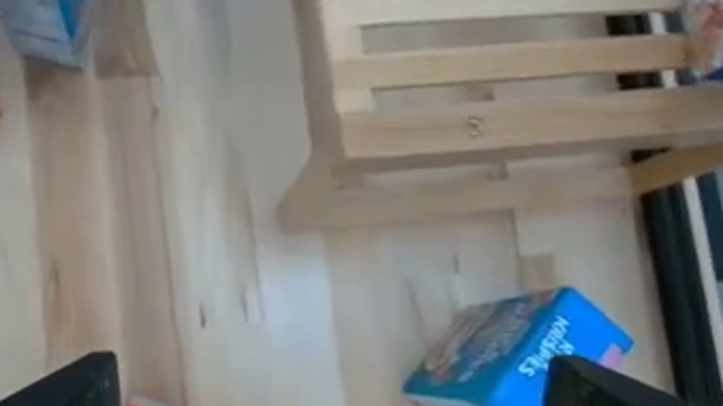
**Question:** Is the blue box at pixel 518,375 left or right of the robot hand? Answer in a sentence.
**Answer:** Pretty sure it's right.

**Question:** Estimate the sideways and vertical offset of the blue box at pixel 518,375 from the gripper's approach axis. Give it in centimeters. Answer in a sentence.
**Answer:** It's 10.9 centimeters to the right and 10.8 centimeters down in the gripper's frame.

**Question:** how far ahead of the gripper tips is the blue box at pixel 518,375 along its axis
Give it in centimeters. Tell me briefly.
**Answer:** 19.8 centimeters along the approach axis.

